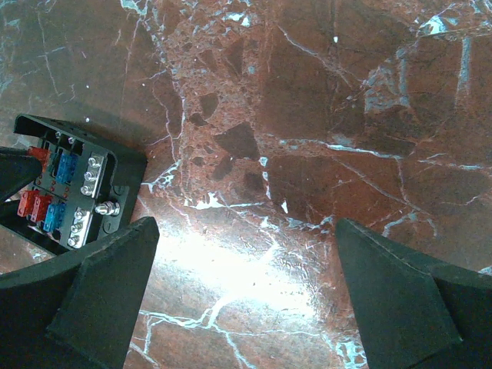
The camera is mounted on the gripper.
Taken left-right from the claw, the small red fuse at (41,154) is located 13.6 cm to the left.
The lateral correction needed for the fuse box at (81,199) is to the left.
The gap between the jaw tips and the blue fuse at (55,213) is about 14.1 cm.
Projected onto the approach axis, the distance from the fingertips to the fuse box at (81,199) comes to 4.3 cm.
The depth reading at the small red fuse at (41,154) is 20.5 cm.
